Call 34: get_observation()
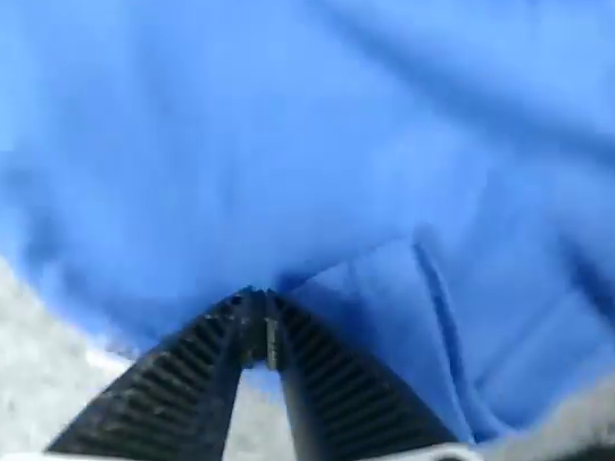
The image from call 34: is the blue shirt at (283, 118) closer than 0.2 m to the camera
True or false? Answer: True.
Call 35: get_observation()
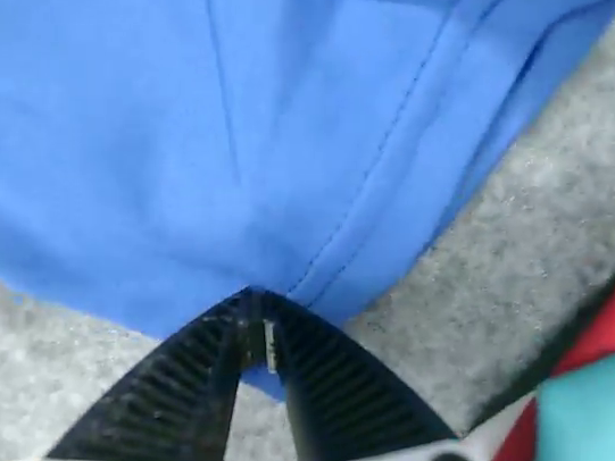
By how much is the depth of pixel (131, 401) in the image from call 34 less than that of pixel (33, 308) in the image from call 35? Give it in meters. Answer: 0.052 m.
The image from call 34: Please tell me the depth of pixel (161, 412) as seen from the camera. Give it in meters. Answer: 0.090 m.
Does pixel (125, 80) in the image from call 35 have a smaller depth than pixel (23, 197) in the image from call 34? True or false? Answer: True.
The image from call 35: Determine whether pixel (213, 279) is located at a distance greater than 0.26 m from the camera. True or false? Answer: False.
